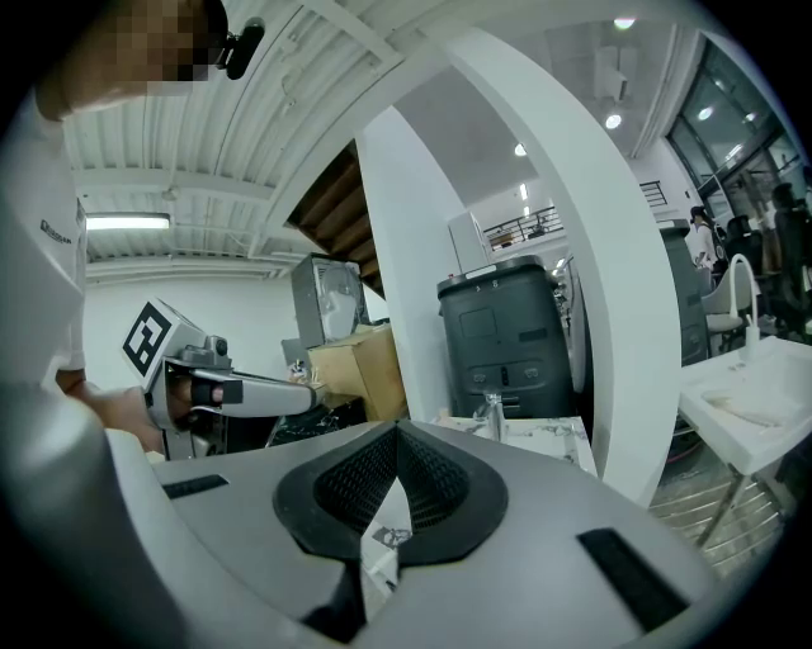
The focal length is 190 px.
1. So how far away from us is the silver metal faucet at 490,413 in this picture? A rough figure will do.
47cm
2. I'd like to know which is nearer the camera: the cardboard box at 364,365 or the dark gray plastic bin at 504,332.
the dark gray plastic bin
